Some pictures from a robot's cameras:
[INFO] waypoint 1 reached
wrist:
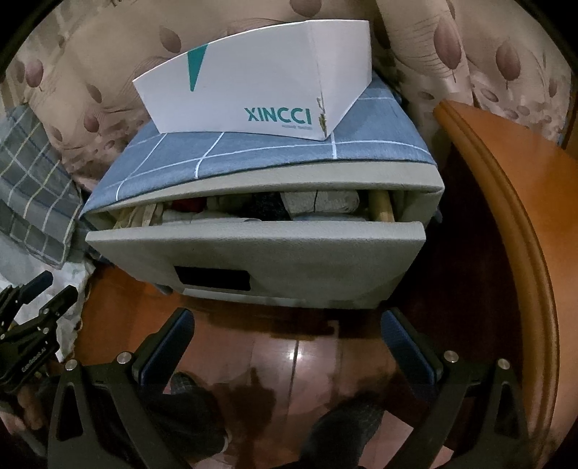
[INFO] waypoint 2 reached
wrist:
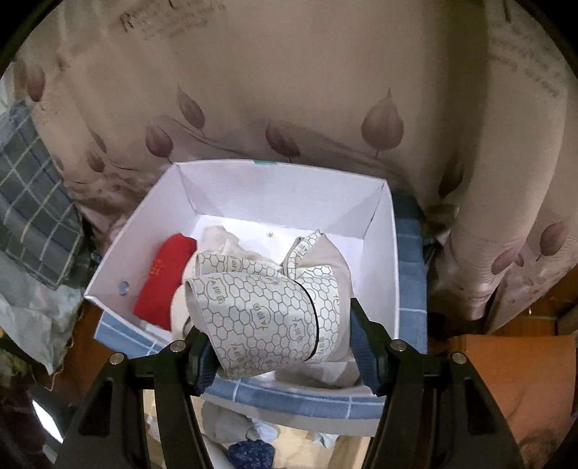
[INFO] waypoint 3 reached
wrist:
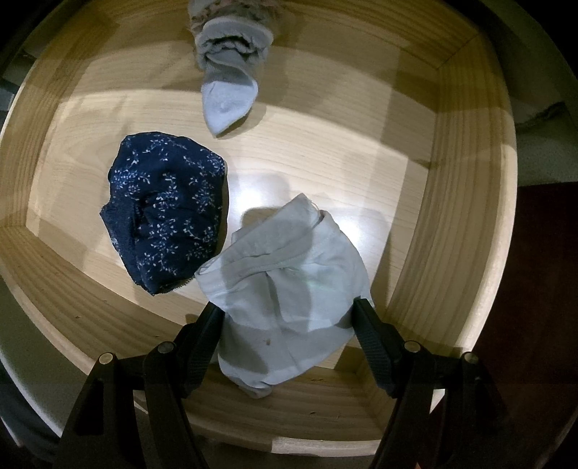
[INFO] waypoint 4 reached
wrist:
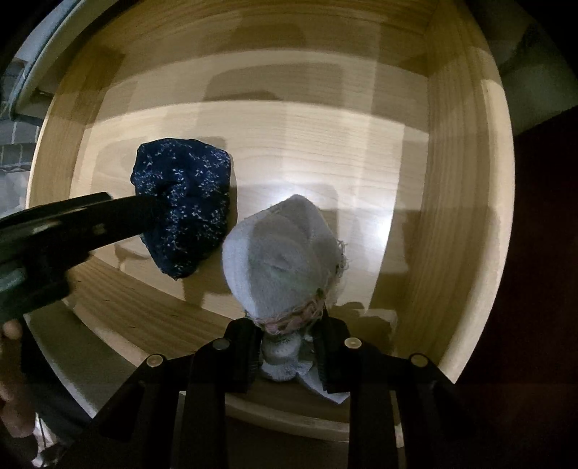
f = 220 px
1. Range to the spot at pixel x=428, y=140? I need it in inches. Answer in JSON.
{"answer_in": 5.1}
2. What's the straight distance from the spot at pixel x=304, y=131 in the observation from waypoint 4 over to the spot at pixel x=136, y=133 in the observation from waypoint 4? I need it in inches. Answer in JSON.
{"answer_in": 7.3}
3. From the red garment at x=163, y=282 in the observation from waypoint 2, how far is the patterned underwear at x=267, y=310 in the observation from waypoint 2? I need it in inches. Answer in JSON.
{"answer_in": 8.8}
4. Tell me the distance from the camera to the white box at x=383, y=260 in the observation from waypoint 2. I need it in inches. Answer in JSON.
{"answer_in": 8.7}
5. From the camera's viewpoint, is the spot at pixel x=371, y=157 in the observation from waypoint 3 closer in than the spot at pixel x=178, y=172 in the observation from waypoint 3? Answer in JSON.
{"answer": false}
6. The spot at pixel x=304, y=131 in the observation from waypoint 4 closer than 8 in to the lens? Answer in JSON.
{"answer": true}
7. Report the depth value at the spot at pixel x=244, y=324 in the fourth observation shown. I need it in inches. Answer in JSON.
{"answer_in": 3.7}
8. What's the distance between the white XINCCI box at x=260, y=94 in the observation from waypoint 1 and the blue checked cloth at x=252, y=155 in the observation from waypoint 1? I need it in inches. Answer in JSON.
{"answer_in": 2.4}
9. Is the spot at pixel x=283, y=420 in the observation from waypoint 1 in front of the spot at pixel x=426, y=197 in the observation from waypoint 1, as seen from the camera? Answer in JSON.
{"answer": false}
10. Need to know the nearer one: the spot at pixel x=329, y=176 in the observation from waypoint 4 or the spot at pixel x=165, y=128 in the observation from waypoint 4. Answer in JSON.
{"answer": "spot at pixel x=329, y=176 in the observation from waypoint 4"}
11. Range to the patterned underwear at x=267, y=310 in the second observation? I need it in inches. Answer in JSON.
{"answer_in": 3.4}
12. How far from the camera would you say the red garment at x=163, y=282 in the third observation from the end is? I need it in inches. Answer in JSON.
{"answer_in": 9.8}
